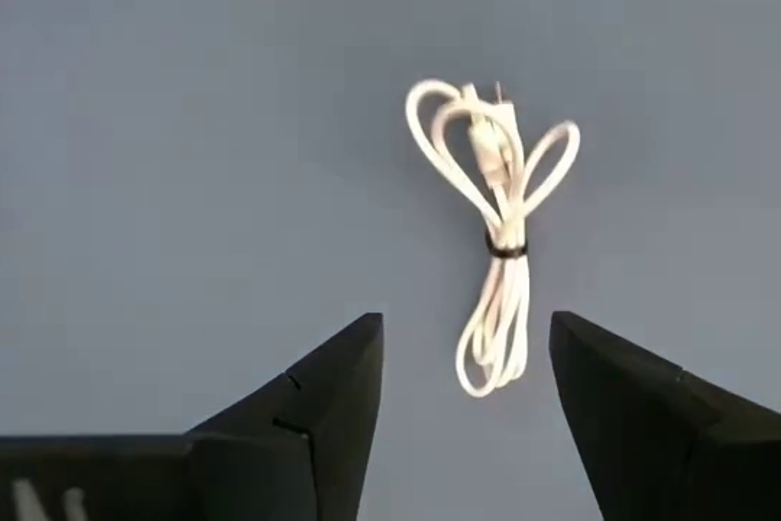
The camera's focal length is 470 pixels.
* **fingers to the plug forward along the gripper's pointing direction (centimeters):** 4.9
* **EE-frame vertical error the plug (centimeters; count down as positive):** -3.6
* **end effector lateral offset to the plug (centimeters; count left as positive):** -0.8
